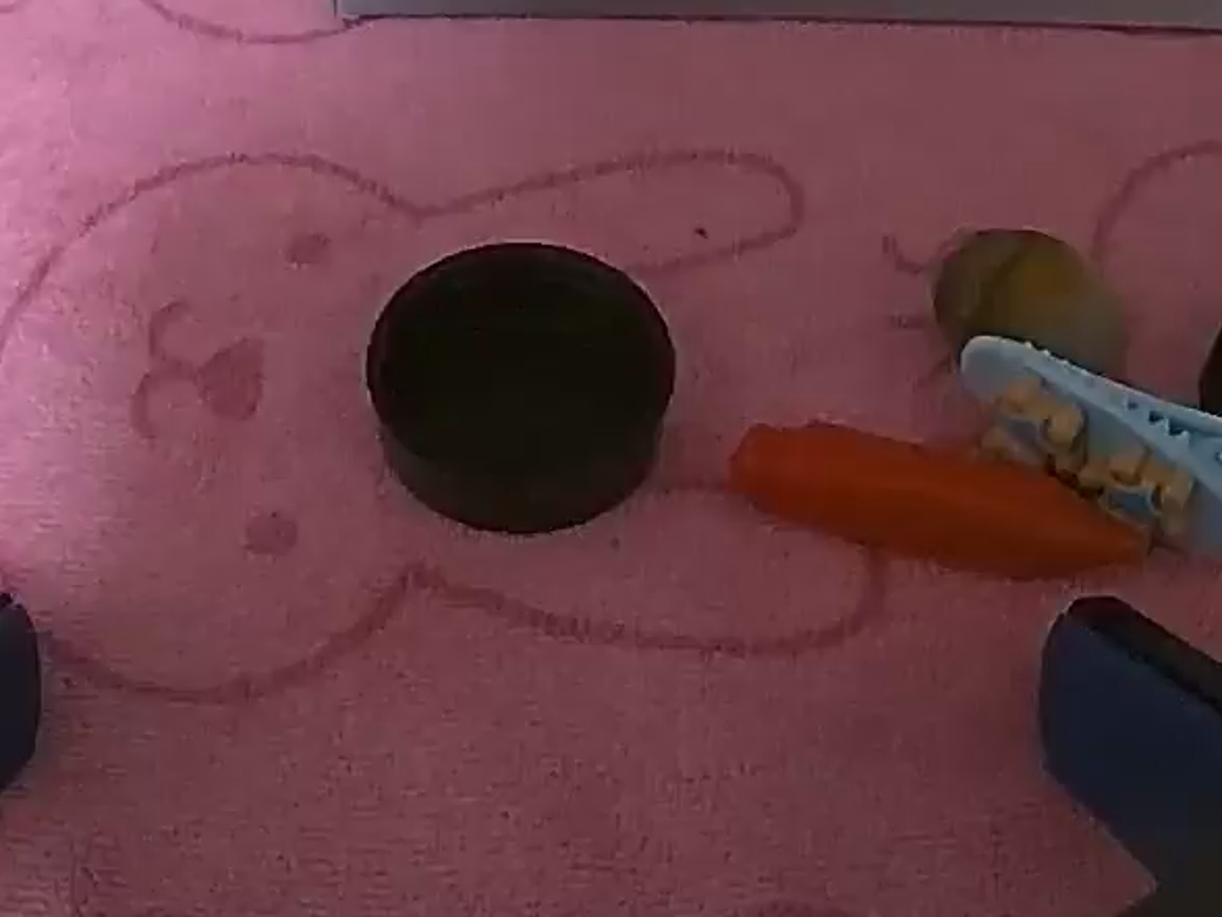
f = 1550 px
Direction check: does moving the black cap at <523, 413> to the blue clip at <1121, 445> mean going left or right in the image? Right
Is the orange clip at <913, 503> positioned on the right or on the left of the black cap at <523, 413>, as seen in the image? Right
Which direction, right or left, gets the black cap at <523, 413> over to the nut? Right
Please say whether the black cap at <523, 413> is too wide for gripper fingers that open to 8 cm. No
